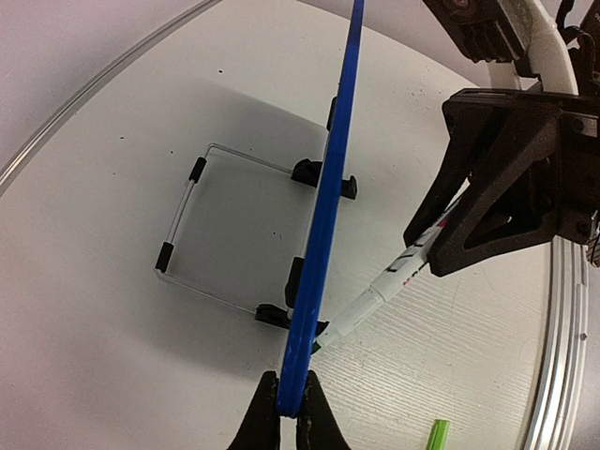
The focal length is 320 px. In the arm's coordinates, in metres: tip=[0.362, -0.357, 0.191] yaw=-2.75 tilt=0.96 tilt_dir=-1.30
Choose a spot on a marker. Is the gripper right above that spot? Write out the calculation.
Marker: pixel (407, 266)
Where the gripper would land: (259, 380)
Offset right in the image ≈ 0.044 m
Offset up in the image ≈ 0.040 m
Image right, in the arm's axes = (cos(yaw), sin(yaw)) = (cos(-2.75), sin(-2.75)) = (-0.924, -0.382)
Image up, in the arm's axes = (-sin(yaw), cos(yaw)) = (0.382, -0.924)
Move = offset right × image right + offset up × image up = 0.044 × (-0.924, -0.382) + 0.040 × (0.382, -0.924) = (-0.025, -0.054) m
Goal = tip + move = (0.362, -0.357) + (-0.025, -0.054) = (0.337, -0.411) m
Distance to move = √((-0.025)² + (-0.054)²) = 0.060 m
Lined up (within 0.02 m)? 0.060 ≥ 0.02, so no
